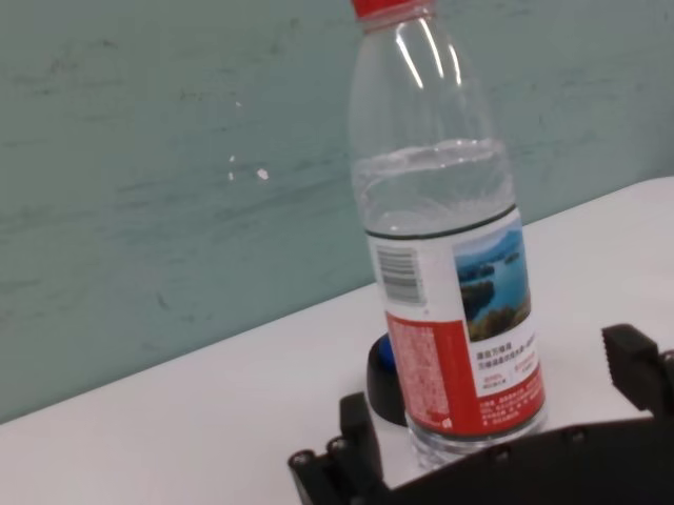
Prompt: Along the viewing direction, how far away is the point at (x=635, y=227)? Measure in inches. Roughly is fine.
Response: 23

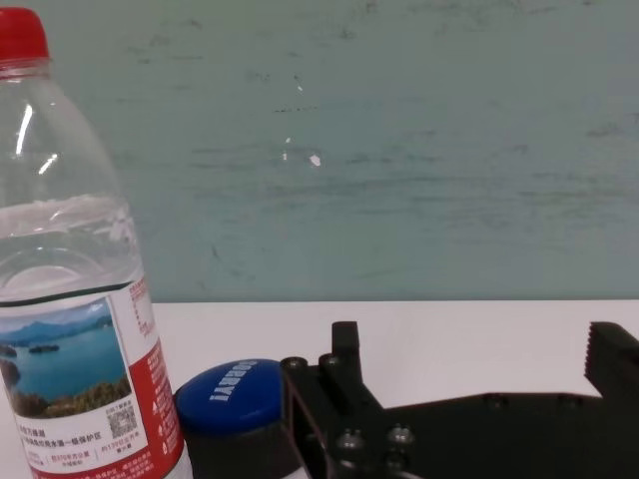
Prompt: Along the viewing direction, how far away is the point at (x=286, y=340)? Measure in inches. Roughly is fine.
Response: 18

